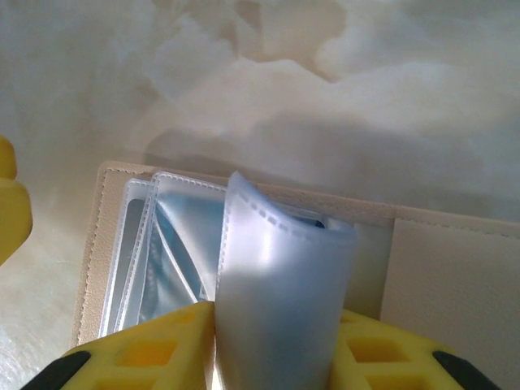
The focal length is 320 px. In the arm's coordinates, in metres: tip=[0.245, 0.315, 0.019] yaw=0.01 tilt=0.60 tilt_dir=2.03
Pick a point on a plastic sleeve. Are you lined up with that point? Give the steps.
Plastic sleeve: pixel (285, 275)
Spot straight below the gripper: (262, 319)
Offset right in the picture: about 0.013 m
Offset up in the picture: about 0.017 m
Picture right, in the arm's axes = (cos(yaw), sin(yaw)) = (cos(0.01), sin(0.01)) = (1.000, 0.010)
Picture up, in the arm's axes = (-sin(yaw), cos(yaw)) = (-0.010, 1.000)
Move = offset right * picture right + offset up * picture up = 0.013 * (1.000, 0.010) + 0.017 * (-0.010, 1.000) = (0.013, 0.017) m
Goal = tip + move = (0.245, 0.315) + (0.013, 0.017) = (0.258, 0.332) m
Length of the move = sqrt(0.013^2 + 0.017^2) = 0.021 m
Lined up (within 0.02 m)? 0.021 >= 0.02, so no
